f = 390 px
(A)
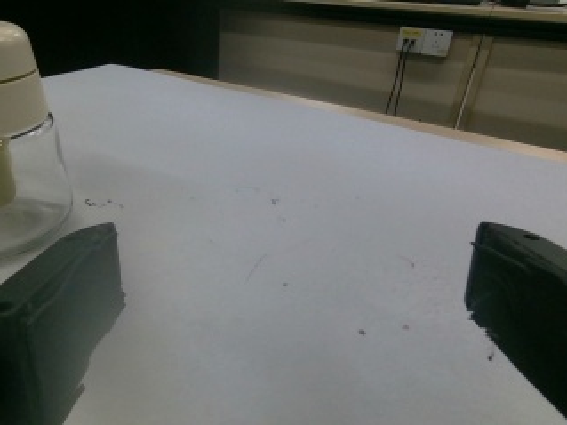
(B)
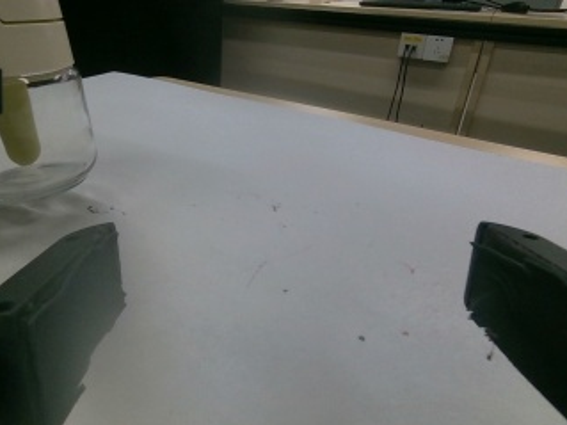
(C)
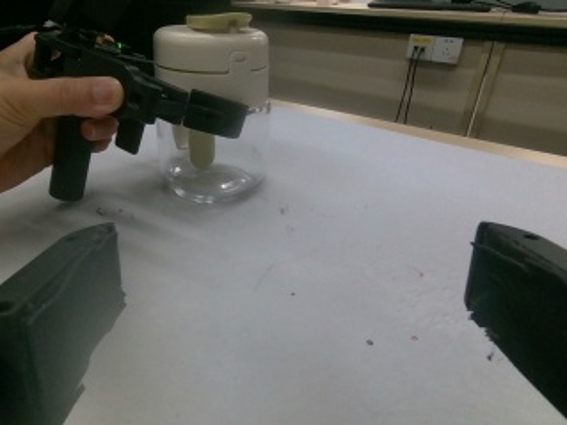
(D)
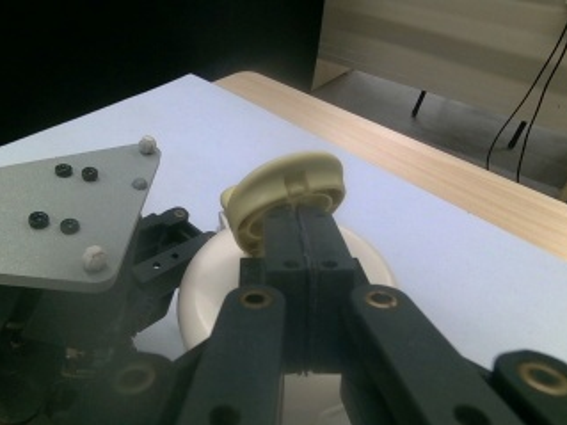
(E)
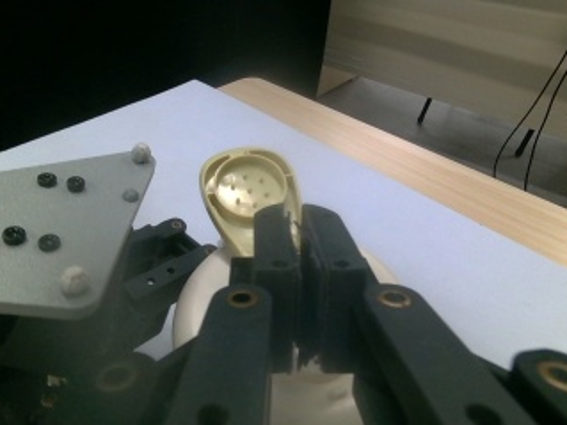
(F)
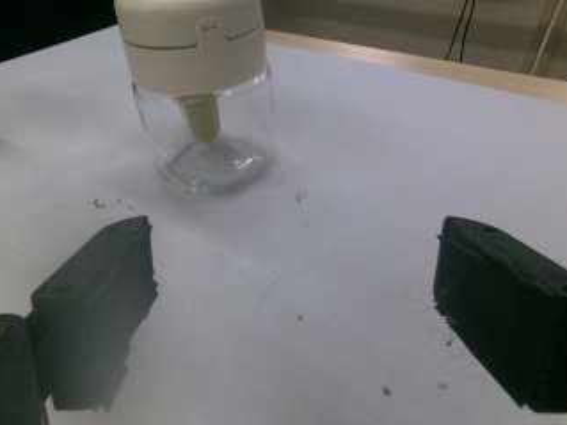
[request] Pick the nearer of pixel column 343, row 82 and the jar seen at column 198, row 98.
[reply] The jar seen at column 198, row 98.
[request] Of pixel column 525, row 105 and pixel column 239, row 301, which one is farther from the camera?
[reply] Pixel column 525, row 105.
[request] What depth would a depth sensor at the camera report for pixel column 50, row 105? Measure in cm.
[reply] 36.3 centimeters.
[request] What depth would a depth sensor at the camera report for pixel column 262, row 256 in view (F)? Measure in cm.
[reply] 20.8 centimeters.
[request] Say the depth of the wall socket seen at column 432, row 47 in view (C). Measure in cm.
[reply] 131.8 centimeters.
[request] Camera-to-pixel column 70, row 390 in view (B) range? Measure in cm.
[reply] 6.7 centimeters.
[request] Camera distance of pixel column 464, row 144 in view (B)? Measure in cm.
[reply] 47.2 centimeters.
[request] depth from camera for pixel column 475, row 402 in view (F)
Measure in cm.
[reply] 14.9 centimeters.
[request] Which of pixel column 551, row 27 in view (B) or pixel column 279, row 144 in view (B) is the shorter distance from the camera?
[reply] Pixel column 279, row 144 in view (B).
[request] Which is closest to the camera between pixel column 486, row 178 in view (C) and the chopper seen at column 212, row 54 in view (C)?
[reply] The chopper seen at column 212, row 54 in view (C).
